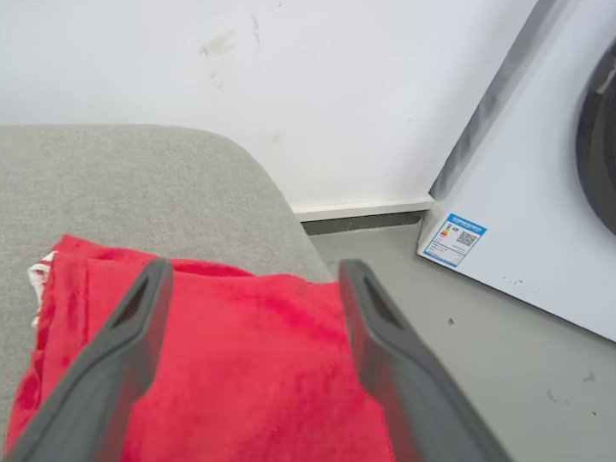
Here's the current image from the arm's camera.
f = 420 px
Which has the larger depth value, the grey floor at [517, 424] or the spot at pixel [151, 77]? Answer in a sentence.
Between the grey floor at [517, 424] and the spot at pixel [151, 77], the object deeper in the scene is the grey floor at [517, 424].
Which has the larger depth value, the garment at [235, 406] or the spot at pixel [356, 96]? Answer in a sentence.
Between the garment at [235, 406] and the spot at pixel [356, 96], the object deeper in the scene is the spot at pixel [356, 96].
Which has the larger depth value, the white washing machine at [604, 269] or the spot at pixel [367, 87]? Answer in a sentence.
Between the white washing machine at [604, 269] and the spot at pixel [367, 87], the object deeper in the scene is the white washing machine at [604, 269].
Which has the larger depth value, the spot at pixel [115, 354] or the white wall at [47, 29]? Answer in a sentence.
Between the spot at pixel [115, 354] and the white wall at [47, 29], the object deeper in the scene is the white wall at [47, 29].
